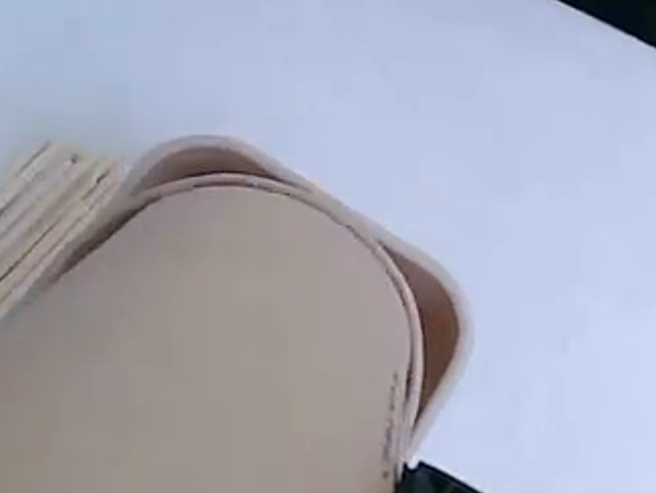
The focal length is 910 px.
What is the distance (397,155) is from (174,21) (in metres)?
0.111

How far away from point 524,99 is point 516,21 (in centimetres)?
4.0

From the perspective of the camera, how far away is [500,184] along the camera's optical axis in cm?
36.7

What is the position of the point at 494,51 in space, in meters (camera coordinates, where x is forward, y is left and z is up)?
(0.395, -0.071, 0.083)

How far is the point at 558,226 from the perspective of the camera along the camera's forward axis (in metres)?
0.360

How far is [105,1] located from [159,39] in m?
0.030

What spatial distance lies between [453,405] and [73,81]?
0.200 metres

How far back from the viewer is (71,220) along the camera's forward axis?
35.4cm

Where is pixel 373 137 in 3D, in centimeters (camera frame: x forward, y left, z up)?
(37.6, -1.9, 4.4)

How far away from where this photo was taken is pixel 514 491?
314 millimetres

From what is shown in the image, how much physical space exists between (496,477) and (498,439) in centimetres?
1.4

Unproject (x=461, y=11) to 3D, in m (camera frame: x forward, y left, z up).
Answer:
(0.404, -0.058, 0.102)

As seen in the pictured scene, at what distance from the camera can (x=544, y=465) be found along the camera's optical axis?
1.046ft

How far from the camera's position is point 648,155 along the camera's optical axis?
375 millimetres

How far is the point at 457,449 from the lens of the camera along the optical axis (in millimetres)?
321

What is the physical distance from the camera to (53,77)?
0.386 metres

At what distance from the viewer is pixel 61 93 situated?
1.254 ft

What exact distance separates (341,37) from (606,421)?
19.4 centimetres
